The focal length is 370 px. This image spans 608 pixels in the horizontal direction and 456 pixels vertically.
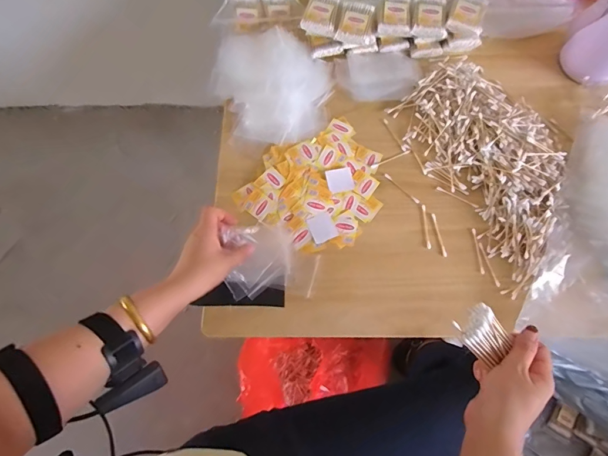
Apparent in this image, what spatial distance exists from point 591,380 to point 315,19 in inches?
40.25

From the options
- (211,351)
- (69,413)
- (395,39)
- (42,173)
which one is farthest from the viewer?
(42,173)

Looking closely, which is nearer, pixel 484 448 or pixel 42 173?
pixel 484 448

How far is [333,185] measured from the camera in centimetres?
59.4

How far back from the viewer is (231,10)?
670 mm

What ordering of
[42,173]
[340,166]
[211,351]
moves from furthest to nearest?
[42,173]
[211,351]
[340,166]

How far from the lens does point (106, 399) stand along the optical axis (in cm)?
40.9

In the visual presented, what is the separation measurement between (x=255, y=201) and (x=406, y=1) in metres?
0.432

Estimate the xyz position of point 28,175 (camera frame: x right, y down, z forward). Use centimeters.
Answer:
(-87.4, -16.8, 122.2)

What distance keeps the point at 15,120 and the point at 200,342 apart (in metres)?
0.975

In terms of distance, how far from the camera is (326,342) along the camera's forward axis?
2.825 ft

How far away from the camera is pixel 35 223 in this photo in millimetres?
1243

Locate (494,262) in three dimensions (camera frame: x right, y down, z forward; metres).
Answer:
(0.286, 0.051, 0.538)

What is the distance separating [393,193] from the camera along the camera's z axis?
23.18 inches

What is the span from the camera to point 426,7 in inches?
24.27

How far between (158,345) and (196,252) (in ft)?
2.075

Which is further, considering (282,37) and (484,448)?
(282,37)

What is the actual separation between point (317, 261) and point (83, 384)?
0.322 metres

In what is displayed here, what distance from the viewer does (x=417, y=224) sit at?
22.43 inches

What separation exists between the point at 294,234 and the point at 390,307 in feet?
0.598

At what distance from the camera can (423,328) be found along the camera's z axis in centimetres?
52.0

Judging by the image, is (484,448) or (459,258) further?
(459,258)

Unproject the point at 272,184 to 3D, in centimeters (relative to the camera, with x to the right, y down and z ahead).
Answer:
(-4.9, -7.1, 60.2)
